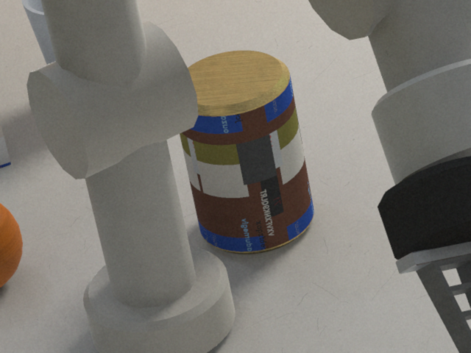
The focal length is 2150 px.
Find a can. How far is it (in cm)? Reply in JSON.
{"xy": [246, 154], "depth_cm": 130.8}
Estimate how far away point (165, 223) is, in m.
1.238
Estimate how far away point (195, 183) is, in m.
1.340
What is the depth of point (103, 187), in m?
1.221
